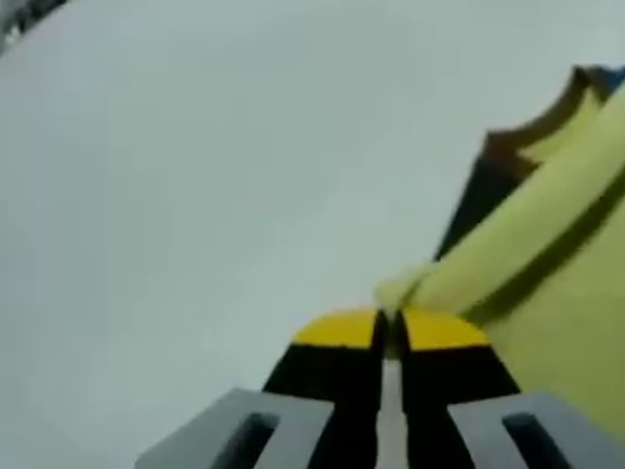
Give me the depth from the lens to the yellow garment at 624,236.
approximately 5.5 in
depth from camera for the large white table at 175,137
approximately 10.0 in
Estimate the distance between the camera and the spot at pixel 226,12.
approximately 13.5 in
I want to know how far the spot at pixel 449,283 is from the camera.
approximately 4.8 in
